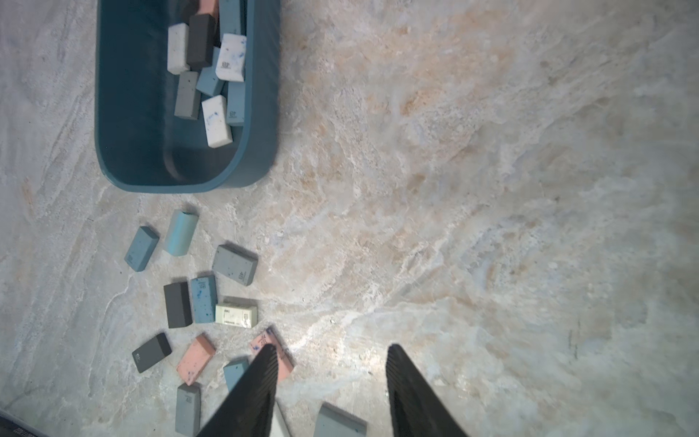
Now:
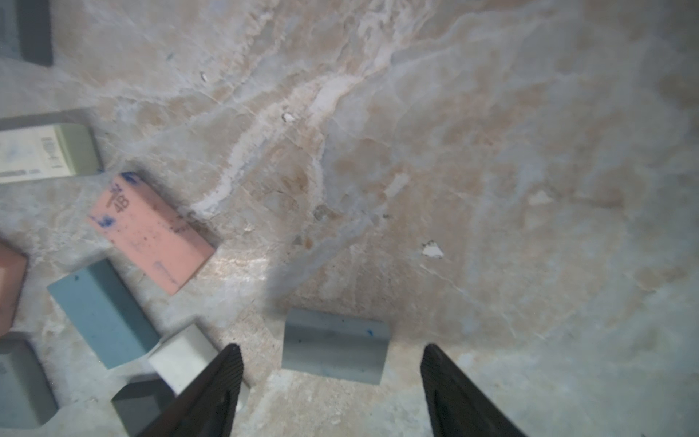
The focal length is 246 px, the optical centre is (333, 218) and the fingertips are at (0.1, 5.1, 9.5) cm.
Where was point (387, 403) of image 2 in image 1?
out of view
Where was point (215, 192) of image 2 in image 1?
[298, 343]
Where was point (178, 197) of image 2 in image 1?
[283, 341]
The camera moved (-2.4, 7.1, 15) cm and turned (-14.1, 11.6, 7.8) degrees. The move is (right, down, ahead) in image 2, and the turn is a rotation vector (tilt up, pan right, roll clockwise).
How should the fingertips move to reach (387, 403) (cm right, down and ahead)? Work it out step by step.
Match in image 1: out of view, so can't triangulate
Estimated depth ≈ 12.3 cm
Right of the camera ≈ 2.7 cm
Down from the camera ≈ 8.7 cm
From the fingertips = (right, down, depth) - fingertips = (2.7, 8.7, 12.3) - (0.1, 5.1, 9.5) = (2.6, 3.6, 2.8) cm
Is that point where the fingertips would close? no
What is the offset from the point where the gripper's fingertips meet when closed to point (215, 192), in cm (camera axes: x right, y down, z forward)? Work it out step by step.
Match in image 1: (298, 343)
Lens distortion: small, but non-square pixels can throw off triangulation
Estimated depth ≈ 10.2 cm
Right of the camera = (x - centre x) × depth / focal length = (215 - 333) × 10.2 / 246 = -4.9 cm
Down from the camera = (y - centre y) × depth / focal length = (192 - 218) × 10.2 / 246 = -1.1 cm
From the fingertips = (right, down, depth) - fingertips = (-4.9, -1.1, 10.2) - (0.1, 5.1, 9.5) = (-5.0, -6.2, 0.7) cm
Is that point where the fingertips would close? no
